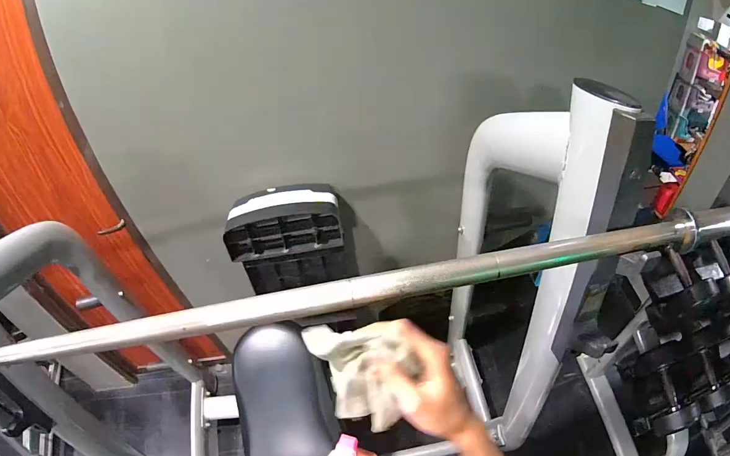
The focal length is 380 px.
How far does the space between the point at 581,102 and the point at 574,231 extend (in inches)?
7.35

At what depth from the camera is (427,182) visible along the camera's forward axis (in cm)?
99.3

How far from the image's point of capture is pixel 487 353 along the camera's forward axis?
1.581 m

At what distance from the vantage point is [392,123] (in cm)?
89.2

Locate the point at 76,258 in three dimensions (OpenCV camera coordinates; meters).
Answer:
(-0.896, 0.056, 0.913)

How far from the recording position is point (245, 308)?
0.374 meters

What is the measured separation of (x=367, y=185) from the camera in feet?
3.196

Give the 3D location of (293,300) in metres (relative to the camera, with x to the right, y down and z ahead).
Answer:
(-0.073, 0.072, 0.373)

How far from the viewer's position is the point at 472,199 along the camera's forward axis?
97.4 centimetres

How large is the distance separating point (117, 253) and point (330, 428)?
81.7cm

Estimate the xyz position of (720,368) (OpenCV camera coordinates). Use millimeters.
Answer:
(1171, 427, 767)

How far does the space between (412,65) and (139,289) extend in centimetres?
104.9

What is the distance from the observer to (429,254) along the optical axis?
3.981ft

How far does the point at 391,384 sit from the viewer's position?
0.304m

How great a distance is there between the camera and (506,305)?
1383mm
